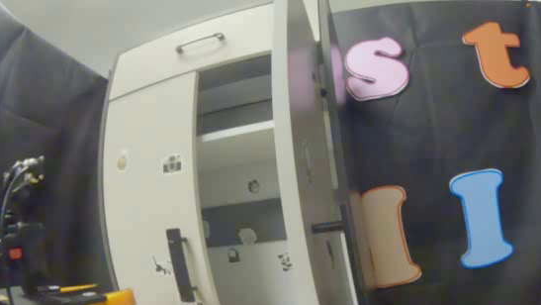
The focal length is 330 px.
Input: Which one is more distant from the lens: the surface at (x=292, y=3) or the surface at (x=252, y=12)?
Output: The surface at (x=252, y=12).
Input: What's nearer the camera in this picture, the surface at (x=463, y=295) or the surface at (x=469, y=81)?
Output: The surface at (x=463, y=295).
Input: How far does the camera sit from the surface at (x=199, y=152)?
Output: 0.692 m.
Input: depth of the surface at (x=453, y=226)
Output: 0.753 m.
Input: From where this photo was taken, how far away is the surface at (x=480, y=98)?
Output: 0.789 m.
Input: Give an estimate of the distance between the surface at (x=252, y=12) and the surface at (x=199, y=152).
Output: 0.367 m.
Input: What is the direct line distance between the surface at (x=453, y=226) and the surface at (x=480, y=98)?
Output: 0.452 m.
Input: I'd like to know the distance between the surface at (x=463, y=295) and the surface at (x=292, y=3).
Output: 0.929 m.
